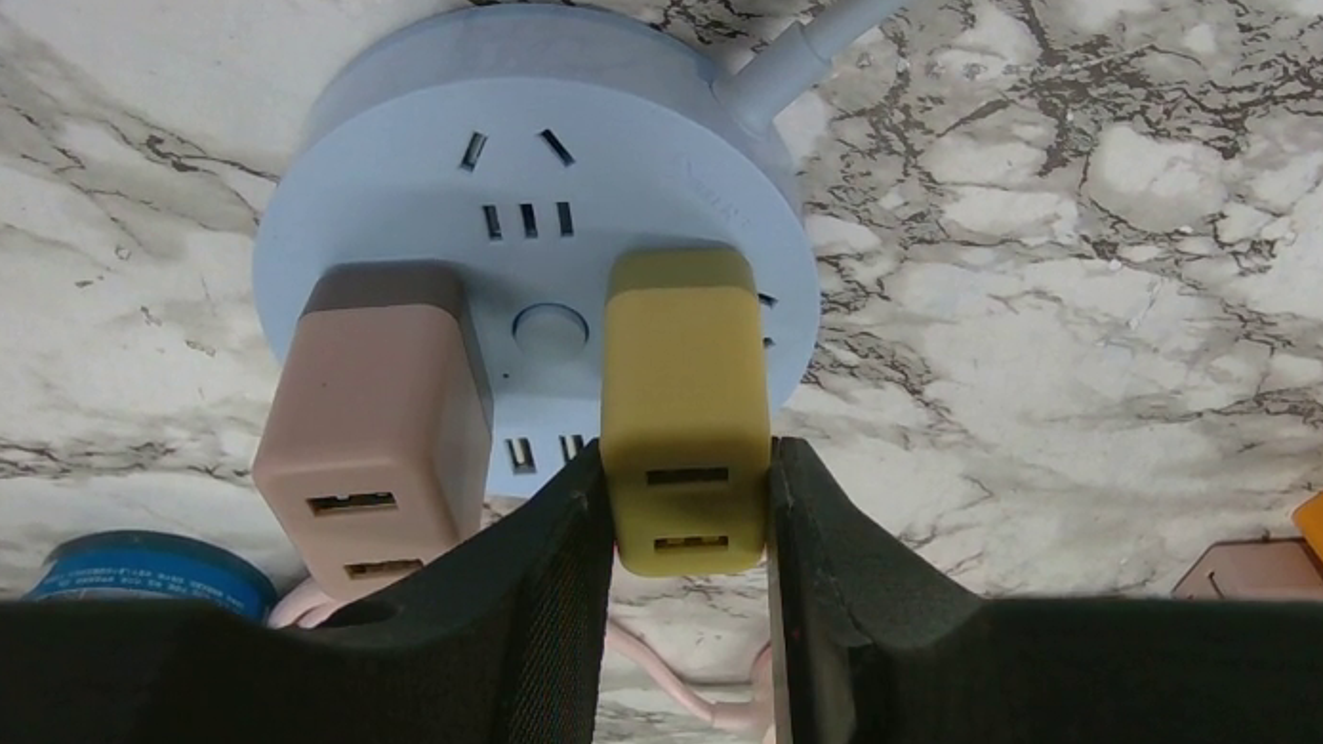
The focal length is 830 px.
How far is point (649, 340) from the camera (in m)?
0.134
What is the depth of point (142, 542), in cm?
23.7
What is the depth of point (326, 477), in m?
0.120
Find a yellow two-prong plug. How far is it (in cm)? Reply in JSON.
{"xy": [683, 443], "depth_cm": 12.4}
